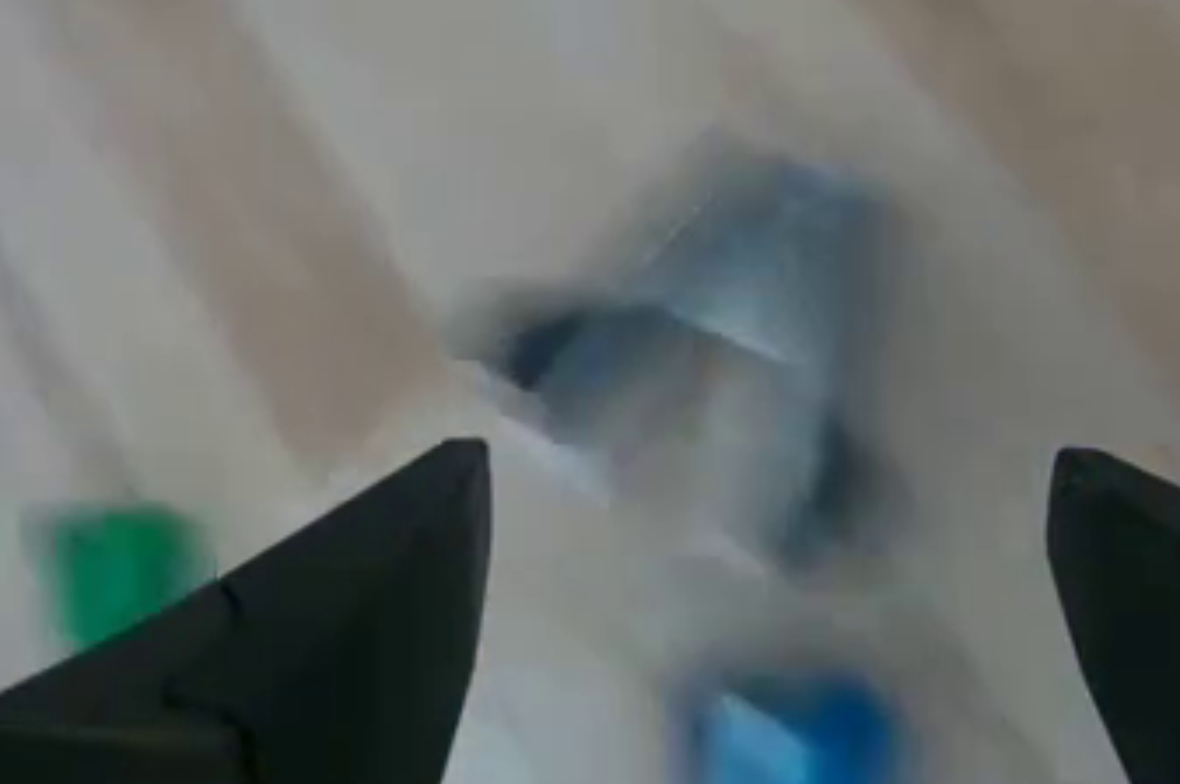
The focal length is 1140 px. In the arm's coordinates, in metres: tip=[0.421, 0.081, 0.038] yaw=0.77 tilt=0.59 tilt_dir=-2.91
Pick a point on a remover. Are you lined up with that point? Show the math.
Remover: at (740, 309)
Where the gripper would land: (929, 415)
Error right in the picture ≈ -0.024 m
Error up in the picture ≈ 0.013 m
Picture right, in the arm's axes = (cos(yaw), sin(yaw)) = (cos(0.77), sin(0.77)) = (0.718, 0.696)
Picture up, in the arm's axes = (-sin(yaw), cos(yaw)) = (-0.696, 0.718)
Move = error right × picture right + error up × picture up = -0.024 × (0.718, 0.696) + 0.013 × (-0.696, 0.718) = (-0.026, -0.007) m
New position = tip + move = (0.421, 0.081) + (-0.026, -0.007) = (0.395, 0.074) m
Length of the move = √((-0.026)² + (-0.007)²) = 0.027 m
Lined up (within 0.02 m)? 0.027 ≥ 0.02, so no
